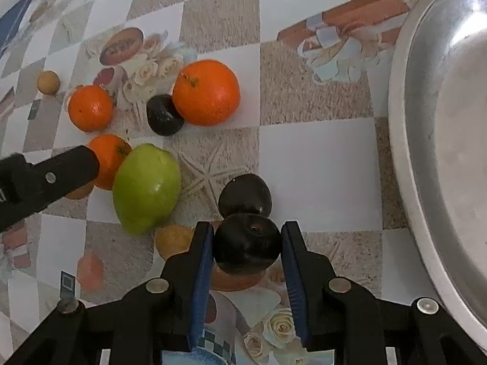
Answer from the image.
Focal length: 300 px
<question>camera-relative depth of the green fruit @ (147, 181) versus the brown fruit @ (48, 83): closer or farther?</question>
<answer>closer</answer>
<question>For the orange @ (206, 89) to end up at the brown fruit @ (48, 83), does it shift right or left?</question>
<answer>left</answer>
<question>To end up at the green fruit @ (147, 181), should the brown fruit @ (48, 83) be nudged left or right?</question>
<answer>right</answer>
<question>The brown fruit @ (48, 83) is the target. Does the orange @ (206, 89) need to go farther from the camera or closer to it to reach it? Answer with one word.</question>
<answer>farther</answer>
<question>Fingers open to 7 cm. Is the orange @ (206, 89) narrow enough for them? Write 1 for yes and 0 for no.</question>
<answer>1</answer>
